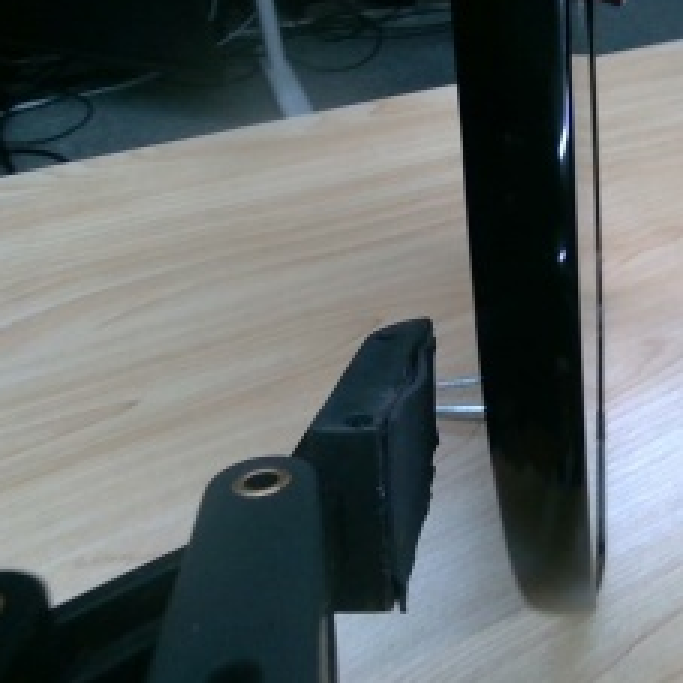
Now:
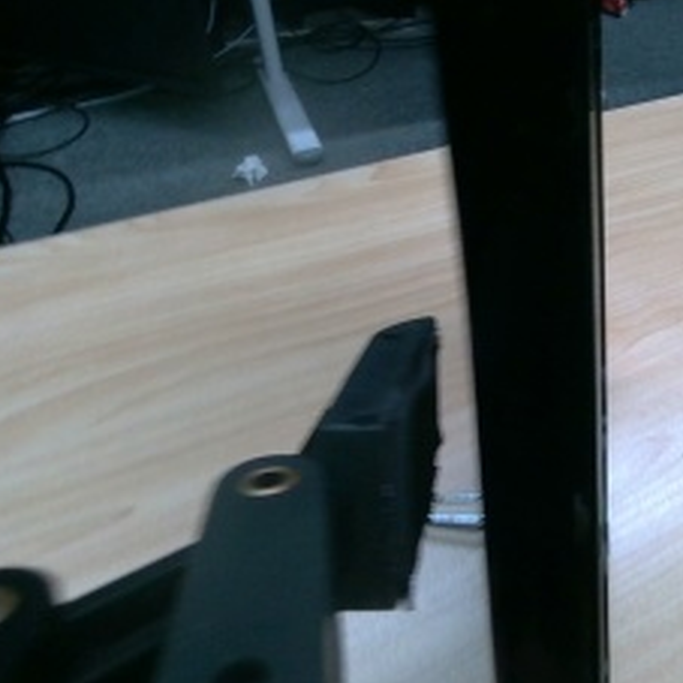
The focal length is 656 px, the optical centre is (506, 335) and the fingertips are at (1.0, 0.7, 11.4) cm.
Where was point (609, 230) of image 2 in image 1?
[604, 160]
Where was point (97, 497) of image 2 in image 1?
[103, 391]
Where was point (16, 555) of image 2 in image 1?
[27, 441]
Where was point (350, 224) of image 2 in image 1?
[350, 154]
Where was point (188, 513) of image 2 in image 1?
[190, 405]
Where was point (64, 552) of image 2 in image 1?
[72, 437]
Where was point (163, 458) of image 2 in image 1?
[168, 358]
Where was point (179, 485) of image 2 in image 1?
[182, 380]
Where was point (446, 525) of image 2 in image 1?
[450, 415]
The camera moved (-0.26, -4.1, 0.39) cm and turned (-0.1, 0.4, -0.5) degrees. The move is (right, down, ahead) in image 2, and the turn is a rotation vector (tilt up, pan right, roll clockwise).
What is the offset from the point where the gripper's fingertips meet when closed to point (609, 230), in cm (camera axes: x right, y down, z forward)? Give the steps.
Match in image 1: (604, 160)
Lens distortion: small
With the camera's turn undone = (604, 160) rotated by (0.1, -0.4, 0.5) degrees = (601, 160)
Disparity in y = 160 - 230 = -70 px
Pixels from centre = 160 - 335 = -175 px
Depth = (focal length * move down - pixels from centre * move ahead) / disparity = (656 * (-4.1) - (-175) * 0.39) / (-70) = (-2689.6 - (-68.25)) / (-70) = -2621.35 / (-70) = 37.4 cm
Right of the camera = (x - centre x) * depth / focal length = (609 - 506) * 37.4 / 656 = 5.9 cm
Down from the camera = (y - centre y) * depth / focal length = (230 - 335) * 37.4 / 656 = -6.0 cm
Offset = (right, down, depth) - fingertips = (5.9, -6.0, 37.4) - (1.0, 0.7, 11.4) = (4.9, -6.7, 26.0) cm
Between the fingers? no
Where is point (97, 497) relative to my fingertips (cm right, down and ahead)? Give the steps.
Match in image 1: (103, 391)
Lens distortion: small
With the camera's turn undone = (103, 391) rotated by (0.1, -0.4, 0.5) degrees = (96, 387)
Disparity in y = 387 - 497 = -110 px
Pixels from centre = 387 - 335 = 52 px
Depth = (focal length * move down - pixels from centre * move ahead) / disparity = (656 * (-4.1) - 52 * 0.39) / (-110) = (-2689.6 - 20.28) / (-110) = -2709.88 / (-110) = 24.6 cm
Right of the camera ~ -15.5 cm
Down from the camera ~ 6.2 cm
Offset = (right, down, depth) - fingertips = (-15.5, 6.2, 24.6) - (1.0, 0.7, 11.4) = (-16.5, 5.5, 13.2) cm
Between the fingers? no
